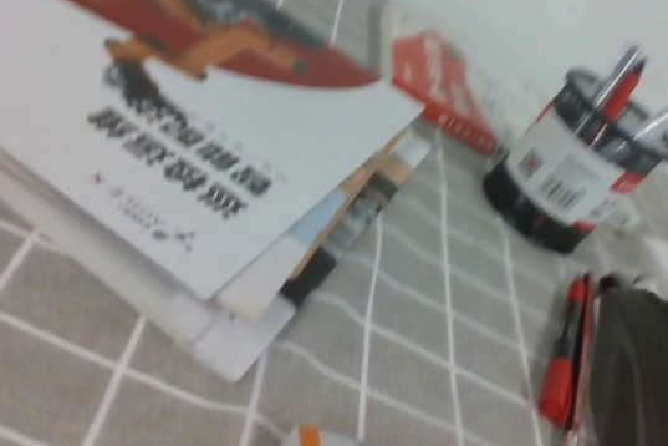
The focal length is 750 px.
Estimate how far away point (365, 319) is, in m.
0.355
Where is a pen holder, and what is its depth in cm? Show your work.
Pixel: (559, 183)
Edge pixels: (526, 235), (632, 102)
Apparent span = √((632 - 526)² + (235 - 102)²) = 170 px
True span ≈ 12.0 cm
Distance = focal length × true span / apparent span = 750 × 12.0 / 170 = 52.9 cm
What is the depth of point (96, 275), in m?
0.289
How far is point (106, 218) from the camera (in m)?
0.292
